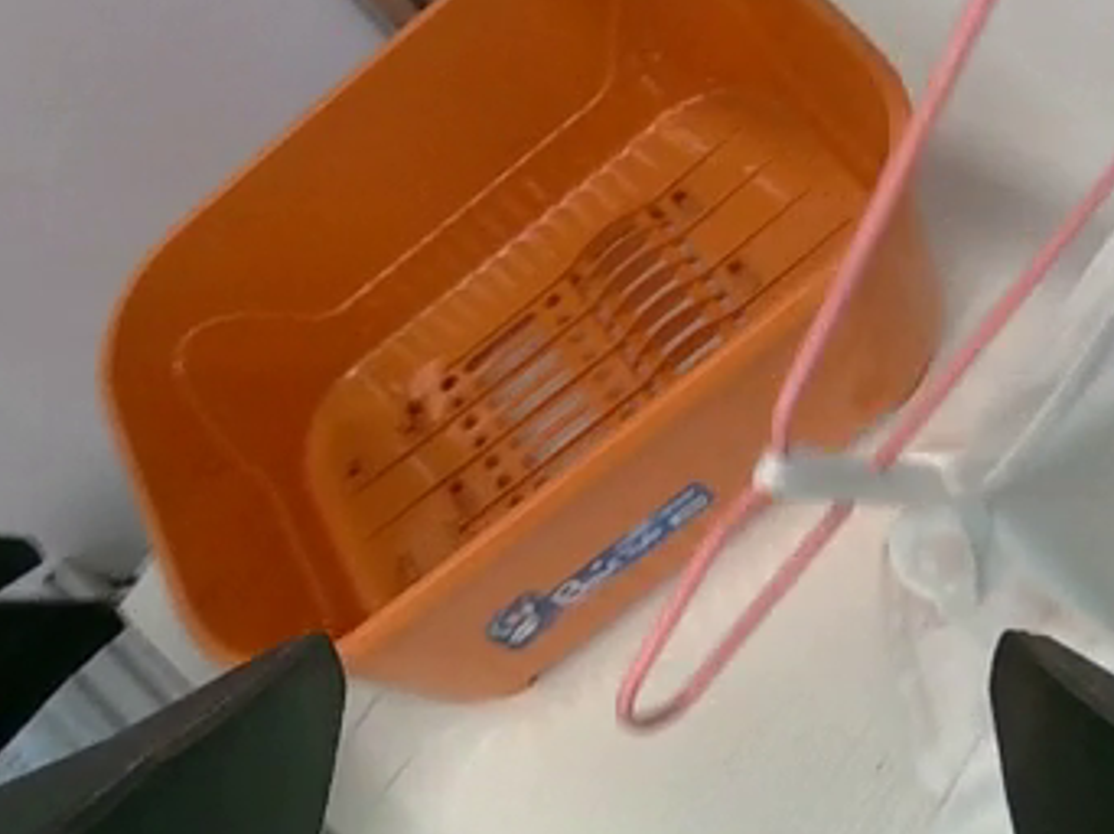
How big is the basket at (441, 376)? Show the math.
True size ≈ 37.9 cm
Edges: (184, 613), (848, 25)
Size in pixels = sqrt((848 - 184)^2 + (613 - 25)^2) = 887 px
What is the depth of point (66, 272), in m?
0.738
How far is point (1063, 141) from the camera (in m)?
0.659
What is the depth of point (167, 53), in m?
0.717
